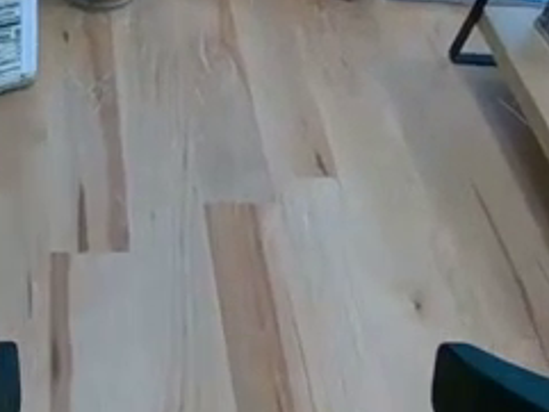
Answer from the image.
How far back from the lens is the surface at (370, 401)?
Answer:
around 0.371 m
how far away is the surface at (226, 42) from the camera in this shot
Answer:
around 0.519 m
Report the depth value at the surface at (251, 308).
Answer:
around 0.387 m
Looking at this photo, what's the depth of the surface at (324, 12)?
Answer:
around 0.568 m
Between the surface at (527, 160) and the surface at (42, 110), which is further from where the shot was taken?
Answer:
the surface at (527, 160)
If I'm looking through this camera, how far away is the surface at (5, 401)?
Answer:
around 0.091 m
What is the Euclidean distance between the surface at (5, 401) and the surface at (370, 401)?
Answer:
around 0.300 m
